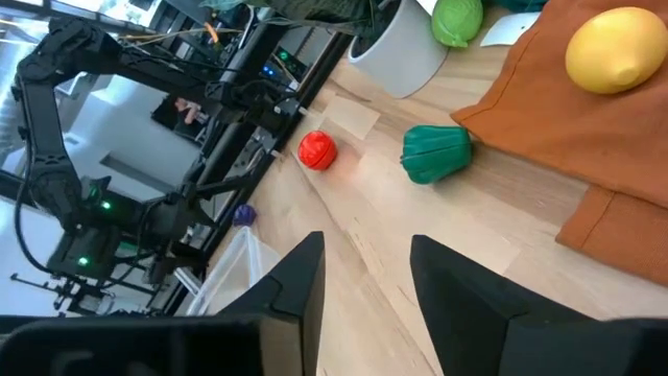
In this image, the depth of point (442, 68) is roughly 37cm.
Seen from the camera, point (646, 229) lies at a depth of 16cm.
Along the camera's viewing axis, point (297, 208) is 51cm out.
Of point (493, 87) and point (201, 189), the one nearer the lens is point (493, 87).
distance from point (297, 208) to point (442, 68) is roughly 27cm
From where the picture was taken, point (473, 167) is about 27cm away.
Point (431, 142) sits 27cm from the camera.
